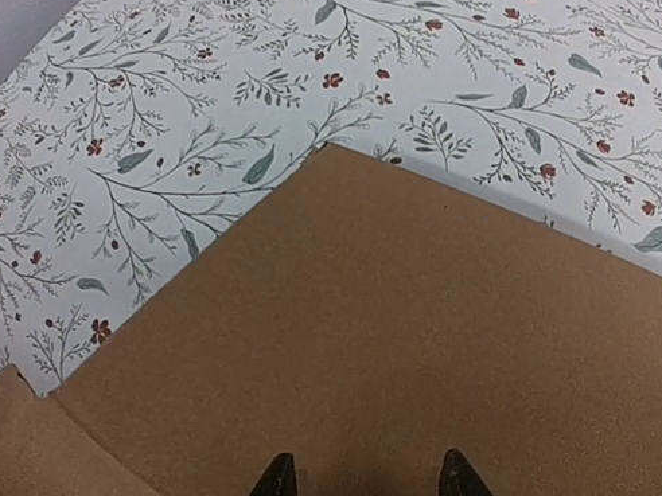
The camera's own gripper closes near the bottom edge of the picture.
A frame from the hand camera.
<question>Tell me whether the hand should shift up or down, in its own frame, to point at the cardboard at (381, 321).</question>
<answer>Down.</answer>
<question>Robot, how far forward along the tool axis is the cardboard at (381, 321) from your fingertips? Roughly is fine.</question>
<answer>0.11 m.</answer>
